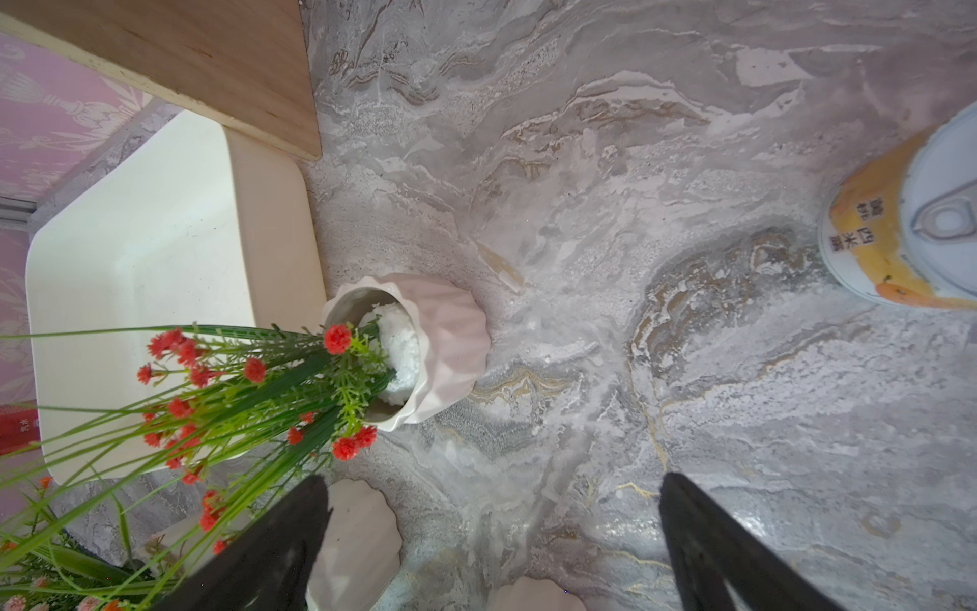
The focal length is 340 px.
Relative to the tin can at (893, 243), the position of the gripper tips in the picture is lower.
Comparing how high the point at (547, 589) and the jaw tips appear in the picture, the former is lower.
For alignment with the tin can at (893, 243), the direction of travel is right.
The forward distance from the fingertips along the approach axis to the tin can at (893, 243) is 0.070 metres.
